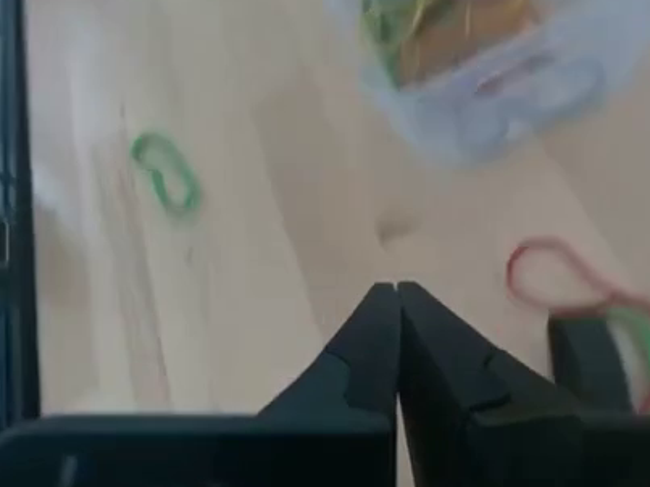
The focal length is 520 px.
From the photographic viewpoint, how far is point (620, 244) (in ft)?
0.74

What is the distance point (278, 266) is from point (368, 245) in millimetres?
53

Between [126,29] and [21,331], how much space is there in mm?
244

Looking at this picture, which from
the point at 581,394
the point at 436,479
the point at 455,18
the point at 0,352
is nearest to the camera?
the point at 436,479

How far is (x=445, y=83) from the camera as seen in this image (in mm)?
199

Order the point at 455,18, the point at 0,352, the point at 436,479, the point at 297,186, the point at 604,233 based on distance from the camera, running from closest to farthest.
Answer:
the point at 436,479 → the point at 604,233 → the point at 455,18 → the point at 297,186 → the point at 0,352

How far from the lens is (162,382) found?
29.6 cm

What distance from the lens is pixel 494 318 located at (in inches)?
9.31

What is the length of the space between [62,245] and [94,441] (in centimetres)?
37.0

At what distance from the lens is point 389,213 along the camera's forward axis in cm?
27.5

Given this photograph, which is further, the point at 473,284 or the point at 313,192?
the point at 313,192

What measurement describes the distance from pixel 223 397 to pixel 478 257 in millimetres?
149

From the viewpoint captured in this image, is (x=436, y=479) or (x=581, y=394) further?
(x=581, y=394)

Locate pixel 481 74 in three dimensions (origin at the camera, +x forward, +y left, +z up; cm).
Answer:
(20.0, -6.1, 6.5)

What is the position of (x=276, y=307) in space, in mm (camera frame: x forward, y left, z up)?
(284, 25, -34)

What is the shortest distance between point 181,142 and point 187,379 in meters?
0.16

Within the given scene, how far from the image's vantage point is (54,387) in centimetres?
32.7

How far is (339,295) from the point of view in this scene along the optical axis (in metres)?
0.27

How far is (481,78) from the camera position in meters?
0.20

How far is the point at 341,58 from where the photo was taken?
0.32m

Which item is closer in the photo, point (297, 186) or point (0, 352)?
point (297, 186)

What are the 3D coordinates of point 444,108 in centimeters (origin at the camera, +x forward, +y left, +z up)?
(21.2, -4.9, 5.5)

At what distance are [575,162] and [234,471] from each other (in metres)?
0.25
